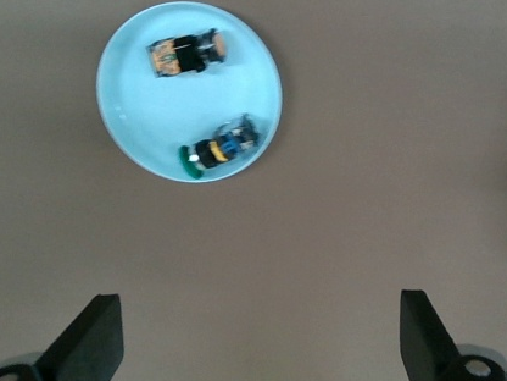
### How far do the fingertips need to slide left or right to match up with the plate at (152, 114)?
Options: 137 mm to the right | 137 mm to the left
137 mm to the left

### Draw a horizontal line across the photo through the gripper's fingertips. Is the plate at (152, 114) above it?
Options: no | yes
yes

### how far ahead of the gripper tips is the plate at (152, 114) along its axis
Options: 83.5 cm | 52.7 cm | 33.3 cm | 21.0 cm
33.3 cm

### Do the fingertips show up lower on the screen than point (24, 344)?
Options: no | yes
no

